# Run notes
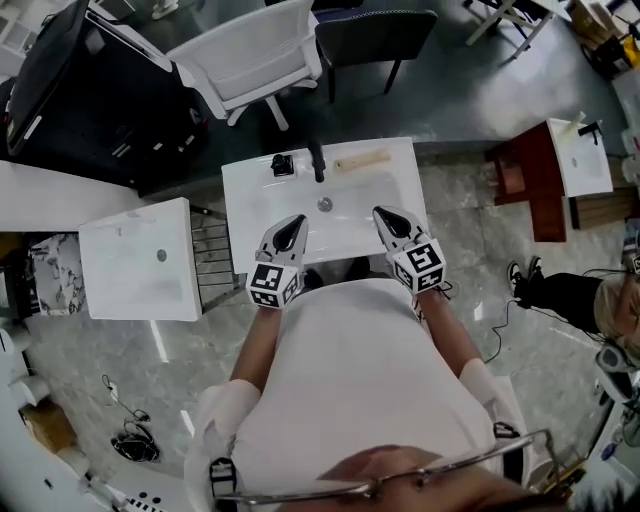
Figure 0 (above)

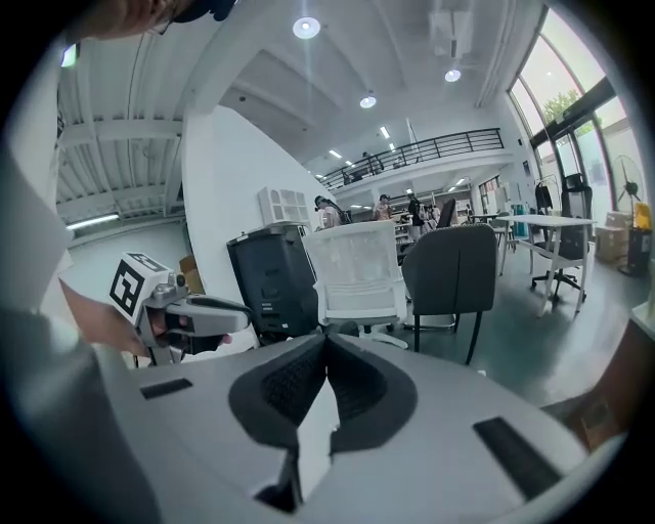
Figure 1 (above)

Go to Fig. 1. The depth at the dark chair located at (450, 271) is 50.7cm.
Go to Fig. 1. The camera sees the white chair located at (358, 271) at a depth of 77.0cm.
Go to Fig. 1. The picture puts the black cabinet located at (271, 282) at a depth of 113.7cm.
